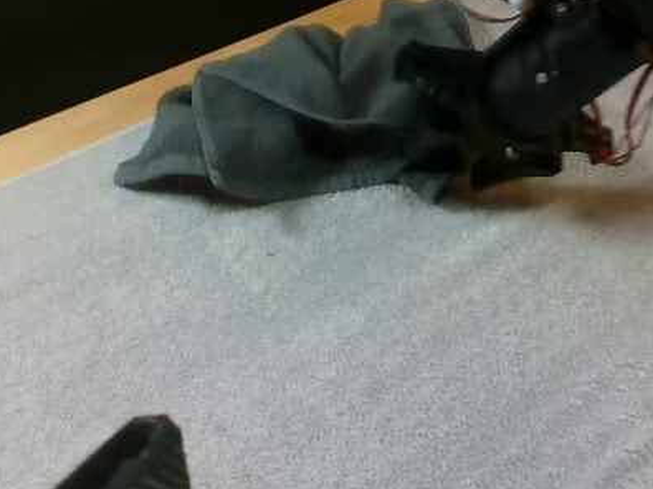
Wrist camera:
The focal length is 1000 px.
Q1. Depth-wise, which is further back, the surface at <88, 281> or the surface at <372, 458>?
A1. surface at <88, 281>

Q2. Depth-wise, which is further back, the surface at <486, 417> or the surface at <306, 131>?
A2. surface at <306, 131>

Q3. Depth-wise, which is further back, the surface at <336, 478> or the surface at <123, 58>?
A3. surface at <123, 58>

Q4. What is the distance between the camera and the surface at <14, 25> (cm)? A rough figure will do. Digits only.
A4. 117

Q5. How far off is the surface at <372, 458> from the surface at <88, 281> (cm)? A rough figure will do. Digits only.
A5. 22

Q6. how far is it the surface at <336, 478> to the surface at <123, 58>
Give it in cm. A rough figure will do. Digits only.
A6. 87

